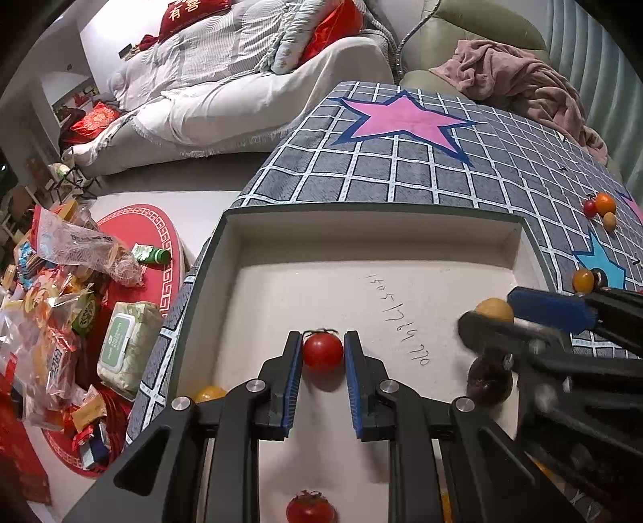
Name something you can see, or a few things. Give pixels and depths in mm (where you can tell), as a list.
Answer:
- crumpled pink blanket (518, 76)
- white-covered sofa (225, 93): 758 mm

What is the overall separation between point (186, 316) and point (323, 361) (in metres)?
0.074

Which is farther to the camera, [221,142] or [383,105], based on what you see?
[221,142]

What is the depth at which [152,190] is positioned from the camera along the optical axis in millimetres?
1222

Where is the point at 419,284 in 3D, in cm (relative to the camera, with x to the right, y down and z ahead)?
(5.9, 0.6, 14.5)

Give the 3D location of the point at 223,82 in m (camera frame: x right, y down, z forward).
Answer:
(-0.468, -0.891, 0.817)

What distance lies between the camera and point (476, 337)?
10.0 centimetres

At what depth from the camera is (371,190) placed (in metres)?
0.199

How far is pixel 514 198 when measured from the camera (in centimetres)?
18.5

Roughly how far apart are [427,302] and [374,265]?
1.60 inches

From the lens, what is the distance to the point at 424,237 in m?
0.150

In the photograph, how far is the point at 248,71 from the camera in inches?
37.05

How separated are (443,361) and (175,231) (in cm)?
55.8

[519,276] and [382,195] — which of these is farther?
[382,195]

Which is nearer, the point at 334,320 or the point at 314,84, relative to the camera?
the point at 334,320

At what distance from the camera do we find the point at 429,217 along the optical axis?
0.141 metres

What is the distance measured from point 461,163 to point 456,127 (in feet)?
0.344

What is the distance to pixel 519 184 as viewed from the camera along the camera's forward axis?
7.79 inches
